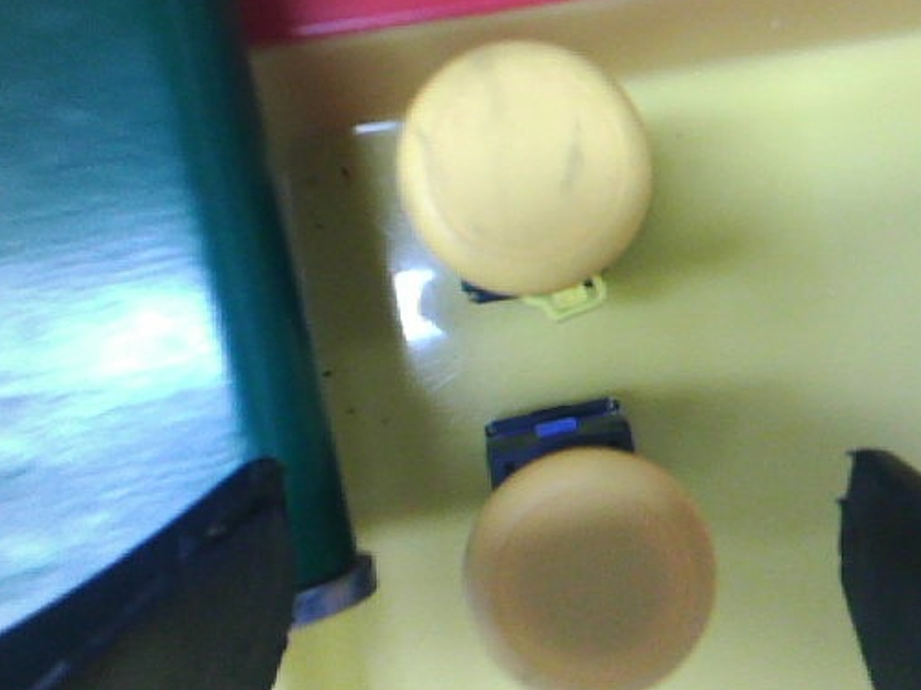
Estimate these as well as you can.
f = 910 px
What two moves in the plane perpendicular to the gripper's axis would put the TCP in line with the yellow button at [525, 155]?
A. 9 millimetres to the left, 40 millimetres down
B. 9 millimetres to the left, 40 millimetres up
B.
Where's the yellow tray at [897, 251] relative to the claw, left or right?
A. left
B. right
B.
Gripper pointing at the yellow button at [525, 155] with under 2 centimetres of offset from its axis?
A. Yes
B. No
B.
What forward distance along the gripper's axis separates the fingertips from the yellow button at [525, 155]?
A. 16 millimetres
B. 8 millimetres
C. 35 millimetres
C.
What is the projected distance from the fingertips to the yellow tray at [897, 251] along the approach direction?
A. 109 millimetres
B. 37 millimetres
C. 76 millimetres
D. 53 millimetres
A.
